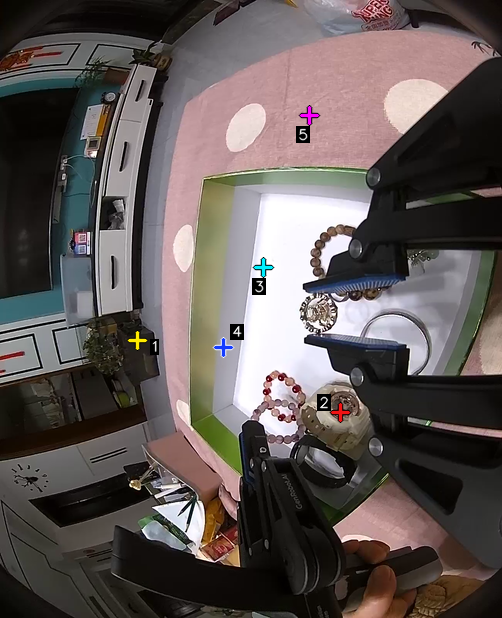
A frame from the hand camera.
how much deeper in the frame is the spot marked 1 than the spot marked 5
139.9 cm
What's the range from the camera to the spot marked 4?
26.2 cm
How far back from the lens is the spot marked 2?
16.5 cm
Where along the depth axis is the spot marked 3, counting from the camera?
24.1 cm
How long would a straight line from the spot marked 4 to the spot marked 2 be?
14.5 cm
